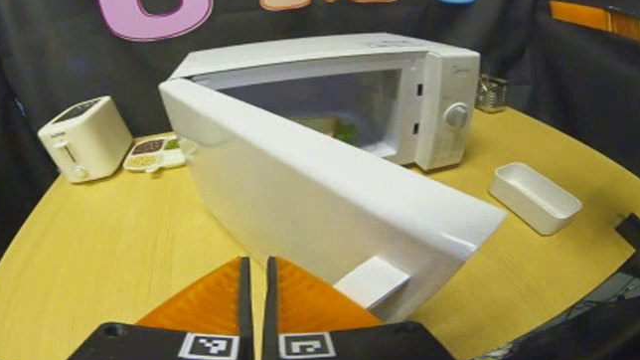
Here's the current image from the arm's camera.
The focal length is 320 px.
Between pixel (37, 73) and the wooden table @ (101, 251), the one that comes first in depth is the wooden table @ (101, 251).
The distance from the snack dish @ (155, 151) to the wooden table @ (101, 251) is 11.9 in.
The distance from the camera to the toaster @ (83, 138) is 18.0 in.
